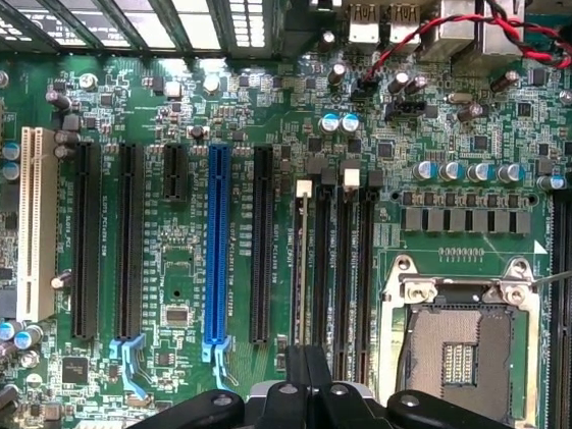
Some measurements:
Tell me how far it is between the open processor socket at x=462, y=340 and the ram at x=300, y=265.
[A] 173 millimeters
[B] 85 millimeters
B
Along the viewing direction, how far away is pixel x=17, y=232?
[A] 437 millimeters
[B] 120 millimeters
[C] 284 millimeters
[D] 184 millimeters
D
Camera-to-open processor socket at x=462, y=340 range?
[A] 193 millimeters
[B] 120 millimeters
A
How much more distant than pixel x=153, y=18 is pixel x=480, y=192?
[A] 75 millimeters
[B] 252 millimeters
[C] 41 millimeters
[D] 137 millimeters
C
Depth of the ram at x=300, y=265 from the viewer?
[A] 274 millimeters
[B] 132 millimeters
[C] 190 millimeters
C
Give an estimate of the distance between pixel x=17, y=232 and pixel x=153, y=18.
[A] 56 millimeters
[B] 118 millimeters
B
